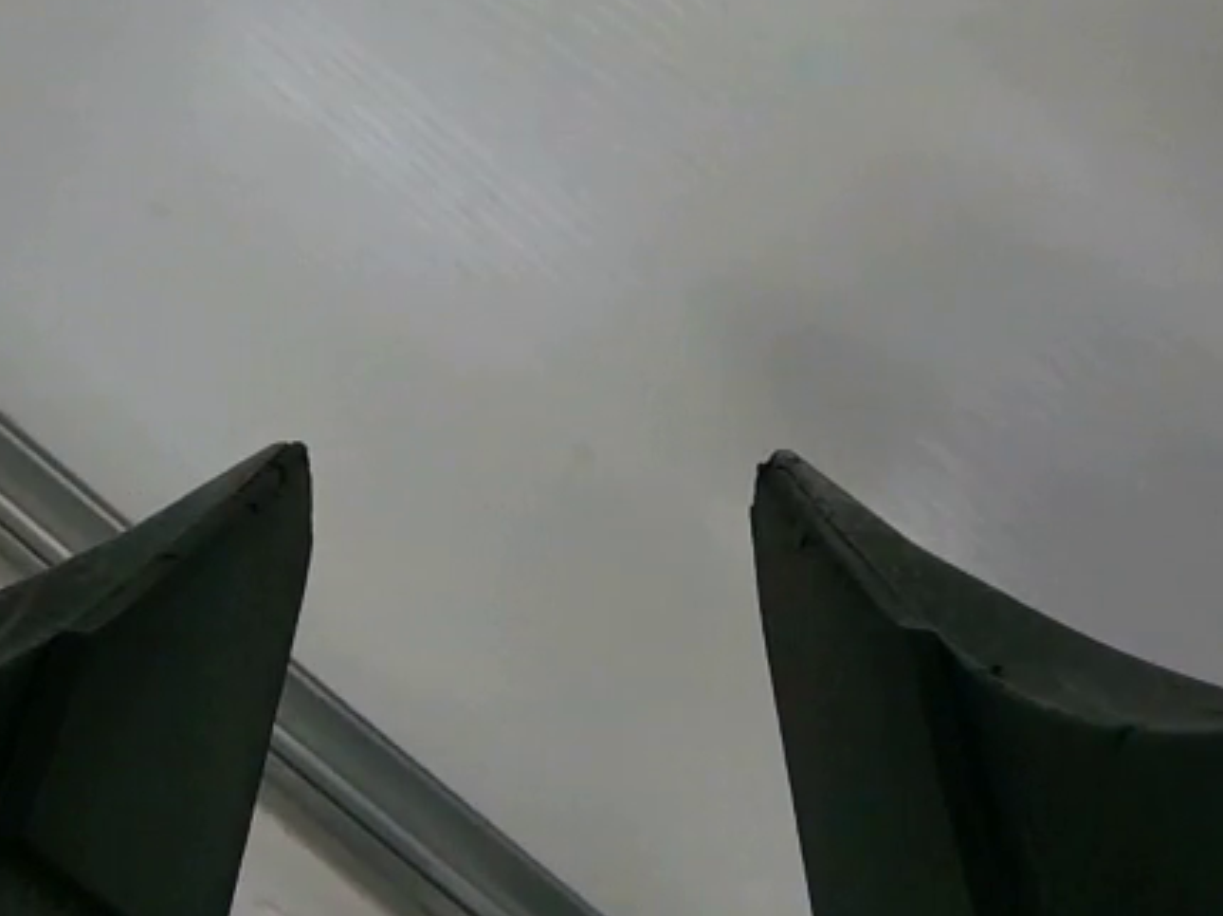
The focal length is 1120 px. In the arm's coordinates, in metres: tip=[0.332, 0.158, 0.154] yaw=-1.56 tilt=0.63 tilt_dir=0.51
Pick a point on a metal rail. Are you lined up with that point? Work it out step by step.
Metal rail: pixel (479, 906)
Where the gripper would land, going straight down: (737, 234)
Error right in the picture ≈ -0.081 m
Error up in the picture ≈ -0.246 m
Picture right, in the arm's axes = (cos(yaw), sin(yaw)) = (cos(-1.56), sin(-1.56)) = (0.011, -1.000)
Picture up, in the arm's axes = (-sin(yaw), cos(yaw)) = (1.000, 0.011)
Move = error right × picture right + error up × picture up = -0.081 × (0.011, -1.000) + (-0.246) × (1.000, 0.011) = (-0.247, 0.078) m
Target = tip + move = (0.332, 0.158) + (-0.247, 0.078) = (0.085, 0.236) m
Length of the move = √((-0.247)² + 0.078²) = 0.259 m
Lined up (within 0.02 m)? 0.259 ≥ 0.02, so no
